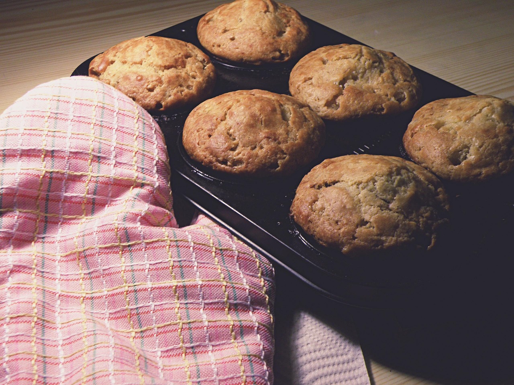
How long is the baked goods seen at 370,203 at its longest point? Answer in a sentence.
Taking its longest dimension, the baked goods seen at 370,203 measures about 7.7 centimetres.
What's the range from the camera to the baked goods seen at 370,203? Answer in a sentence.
The baked goods seen at 370,203 appears at a camera distance of 37.8 centimetres.
